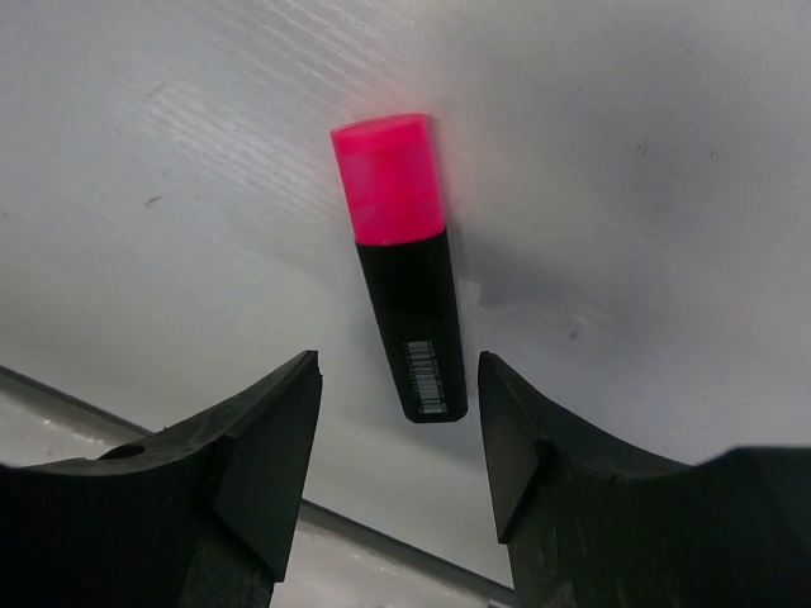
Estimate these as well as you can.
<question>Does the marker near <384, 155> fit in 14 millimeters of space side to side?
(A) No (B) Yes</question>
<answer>(A)</answer>
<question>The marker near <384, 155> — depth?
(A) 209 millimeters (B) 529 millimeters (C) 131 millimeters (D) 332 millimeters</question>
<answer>(C)</answer>
